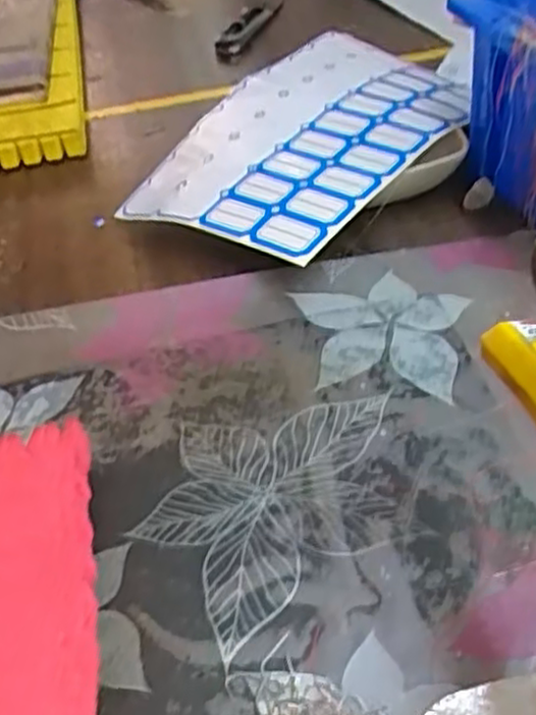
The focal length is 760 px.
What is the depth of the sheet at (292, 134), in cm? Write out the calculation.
Opposite edges: (116, 216), (468, 90)
True span ~ 18.2 cm
Apparent span = sqrt((468 - 116)**2 + (216 - 90)**2) = 374 px
Depth = focal length * true span / apparent span = 760 * 18.2 / 374 = 37.0 cm
